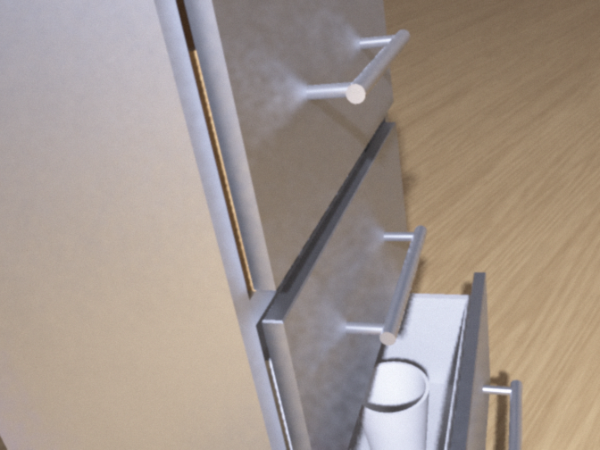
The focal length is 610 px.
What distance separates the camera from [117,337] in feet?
1.05

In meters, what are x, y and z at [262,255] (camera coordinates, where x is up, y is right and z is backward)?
(-0.015, -0.018, -0.294)

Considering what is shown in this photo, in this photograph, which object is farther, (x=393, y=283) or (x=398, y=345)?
(x=398, y=345)

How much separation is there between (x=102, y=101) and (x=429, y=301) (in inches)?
18.19

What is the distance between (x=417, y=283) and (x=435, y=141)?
620mm

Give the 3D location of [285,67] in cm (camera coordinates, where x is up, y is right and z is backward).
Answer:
(8.1, -0.7, -31.4)

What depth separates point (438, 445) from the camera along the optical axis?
609mm

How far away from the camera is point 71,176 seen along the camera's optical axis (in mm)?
278

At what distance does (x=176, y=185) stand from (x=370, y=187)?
244mm

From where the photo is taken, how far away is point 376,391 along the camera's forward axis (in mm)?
598

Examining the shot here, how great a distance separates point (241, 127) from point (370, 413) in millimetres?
354

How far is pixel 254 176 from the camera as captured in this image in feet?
0.92

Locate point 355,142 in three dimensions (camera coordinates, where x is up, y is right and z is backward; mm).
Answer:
(60, 40, -439)

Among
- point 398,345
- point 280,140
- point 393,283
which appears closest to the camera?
point 280,140

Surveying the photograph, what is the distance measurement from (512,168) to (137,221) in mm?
1081

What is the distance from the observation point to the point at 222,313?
0.29m

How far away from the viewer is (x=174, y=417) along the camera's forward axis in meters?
0.34

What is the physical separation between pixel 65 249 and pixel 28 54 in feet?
0.31

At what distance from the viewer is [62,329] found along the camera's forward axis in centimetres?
33.0

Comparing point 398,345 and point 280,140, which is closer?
point 280,140

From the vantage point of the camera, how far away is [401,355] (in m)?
0.69

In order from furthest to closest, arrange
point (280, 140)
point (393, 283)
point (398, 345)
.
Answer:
point (398, 345) → point (393, 283) → point (280, 140)
